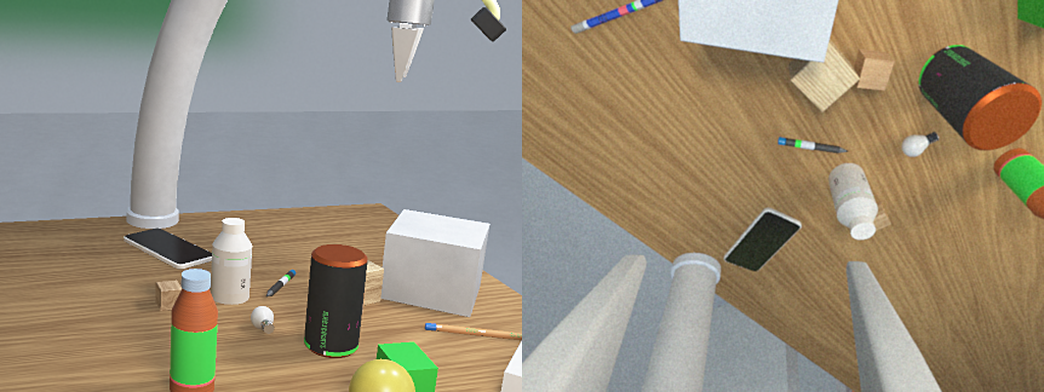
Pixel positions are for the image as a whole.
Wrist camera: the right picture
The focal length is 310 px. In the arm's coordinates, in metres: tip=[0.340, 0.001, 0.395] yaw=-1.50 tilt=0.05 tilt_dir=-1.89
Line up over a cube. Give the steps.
Cube: pixel (824, 76)
Spot straight below the gripper: (760, 38)
Offset right in the picture ~ 0.066 m
Offset up in the picture ~ -0.022 m
Picture right, in the arm's axes = (cos(yaw), sin(yaw)) = (cos(-1.50), sin(-1.50)) = (0.071, -0.997)
Picture up, in the arm's axes = (-sin(yaw), cos(yaw)) = (0.997, 0.071)
Move = offset right * picture right + offset up * picture up = 0.066 * (0.071, -0.997) + (-0.022) * (0.997, 0.071) = (-0.017, -0.067) m
New position = tip + move = (0.340, 0.001) + (-0.017, -0.067) = (0.323, -0.066) m
Length of the move = sqrt((-0.017)**2 + (-0.067)**2) = 0.069 m
Lined up already (within 0.02 m)? 0.069 >= 0.02, so no
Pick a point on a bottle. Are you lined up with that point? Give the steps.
Bottle: pixel (854, 200)
Spot straight below the gripper: (760, 38)
Offset right in the picture ~ 0.118 m
Offset up in the picture ~ -0.166 m
Picture right, in the arm's axes = (cos(yaw), sin(yaw)) = (cos(-1.50), sin(-1.50)) = (0.071, -0.997)
Picture up, in the arm's axes = (-sin(yaw), cos(yaw)) = (0.997, 0.071)
Move = offset right * picture right + offset up * picture up = 0.118 * (0.071, -0.997) + (-0.166) * (0.997, 0.071) = (-0.157, -0.129) m
New position = tip + move = (0.340, 0.001) + (-0.157, -0.129) = (0.183, -0.128) m
Length of the move = sqrt((-0.157)**2 + (-0.129)**2) = 0.203 m
Lined up (within 0.02 m)? 0.203 >= 0.02, so no
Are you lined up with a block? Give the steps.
Block: pixel (873, 68)
Spot straight below the gripper: (760, 38)
Offset right in the picture ~ 0.121 m
Offset up in the picture ~ -0.019 m
Picture right, in the arm's axes = (cos(yaw), sin(yaw)) = (cos(-1.50), sin(-1.50)) = (0.071, -0.997)
Picture up, in the arm's axes = (-sin(yaw), cos(yaw)) = (0.997, 0.071)
Move = offset right * picture right + offset up * picture up = 0.121 * (0.071, -0.997) + (-0.019) * (0.997, 0.071) = (-0.010, -0.122) m
New position = tip + move = (0.340, 0.001) + (-0.010, -0.122) = (0.330, -0.121) m
Length of the move = sqrt((-0.010)**2 + (-0.122)**2) = 0.122 m
Lined up (within 0.02 m)? 0.122 >= 0.02, so no
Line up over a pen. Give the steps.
Pen: pixel (810, 145)
Spot straight below the gripper: (760, 38)
Offset right in the picture ~ 0.067 m
Offset up in the picture ~ -0.128 m
Picture right, in the arm's axes = (cos(yaw), sin(yaw)) = (cos(-1.50), sin(-1.50)) = (0.071, -0.997)
Picture up, in the arm's axes = (-sin(yaw), cos(yaw)) = (0.997, 0.071)
Move = offset right * picture right + offset up * picture up = 0.067 * (0.071, -0.997) + (-0.128) * (0.997, 0.071) = (-0.123, -0.076) m
New position = tip + move = (0.340, 0.001) + (-0.123, -0.076) = (0.217, -0.075) m
Length of the move = sqrt((-0.123)**2 + (-0.076)**2) = 0.145 m
Lined up already (within 0.02 m)? 0.145 >= 0.02, so no
